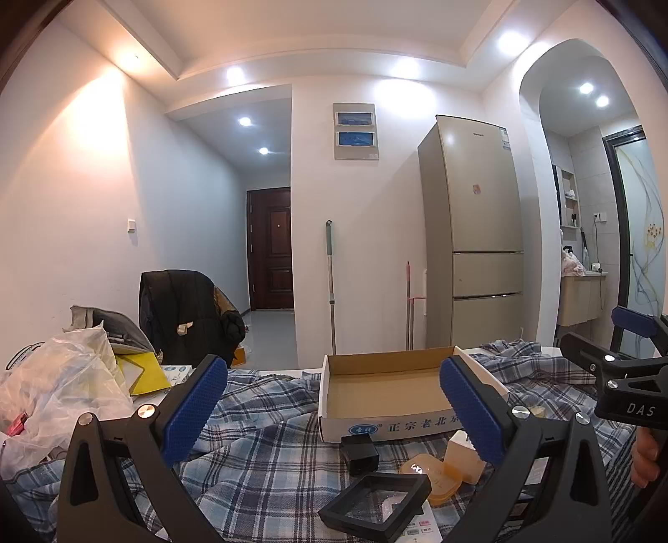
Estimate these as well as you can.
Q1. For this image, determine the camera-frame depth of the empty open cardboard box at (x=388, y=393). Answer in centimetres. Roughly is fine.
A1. ~36 centimetres

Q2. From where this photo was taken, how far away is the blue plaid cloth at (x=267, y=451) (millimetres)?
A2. ~243 millimetres

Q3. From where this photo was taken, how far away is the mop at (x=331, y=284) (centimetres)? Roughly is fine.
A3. ~176 centimetres

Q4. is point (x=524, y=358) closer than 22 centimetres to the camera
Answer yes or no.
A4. no

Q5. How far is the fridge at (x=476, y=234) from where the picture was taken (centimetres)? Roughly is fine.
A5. ~125 centimetres

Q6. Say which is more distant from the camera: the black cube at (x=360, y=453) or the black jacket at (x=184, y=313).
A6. the black jacket

